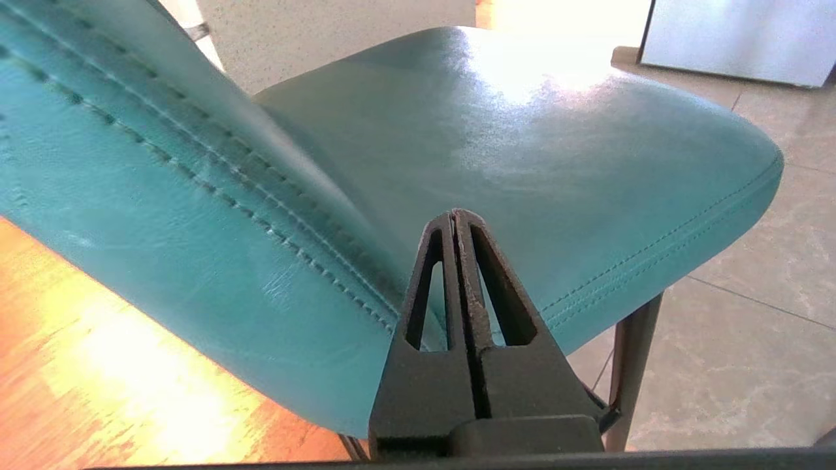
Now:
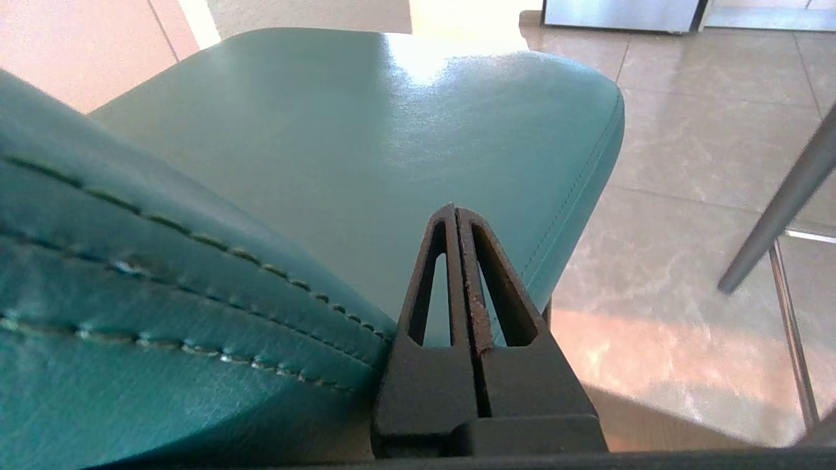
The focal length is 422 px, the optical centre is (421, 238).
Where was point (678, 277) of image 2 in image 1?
[759, 417]
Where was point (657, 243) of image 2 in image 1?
[735, 363]
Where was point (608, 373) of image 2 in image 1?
out of view
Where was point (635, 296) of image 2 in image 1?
[695, 432]
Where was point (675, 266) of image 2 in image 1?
[756, 399]
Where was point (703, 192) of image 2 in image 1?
[811, 301]
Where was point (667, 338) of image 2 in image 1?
out of view
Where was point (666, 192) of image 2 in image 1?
[758, 295]
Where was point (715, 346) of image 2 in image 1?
out of view
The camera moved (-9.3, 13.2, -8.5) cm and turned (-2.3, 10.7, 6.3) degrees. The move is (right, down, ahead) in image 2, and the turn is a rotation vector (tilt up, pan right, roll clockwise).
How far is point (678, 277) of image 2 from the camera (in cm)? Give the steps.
Match in image 1: (759, 417)
Lens distortion: small
Without the rotation = (759, 417) rotated by (2.3, -10.7, -6.3) degrees = (656, 349)
Parallax in y = 349 - 277 = 72 px
Pixels from centre = 349 - 238 = 111 px
Depth = (focal length * move down - pixels from centre * move ahead) / parallax = (422 * 13.2 - 111 * (-8.5)) / 72 = (5570.4 - (-943.5)) / 72 = 6513.9 / 72 = 90.5 cm
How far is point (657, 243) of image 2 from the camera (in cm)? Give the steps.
Match in image 1: (735, 363)
Lens distortion: small
Without the rotation = (735, 363) rotated by (2.3, -10.7, -6.3) degrees = (633, 305)
Parallax in y = 305 - 243 = 62 px
Pixels from centre = 305 - 238 = 67 px
Depth = (focal length * move down - pixels from centre * move ahead) / parallax = (422 * 13.2 - 67 * (-8.5)) / 62 = (5570.4 - (-569.5)) / 62 = 6139.9 / 62 = 99.0 cm
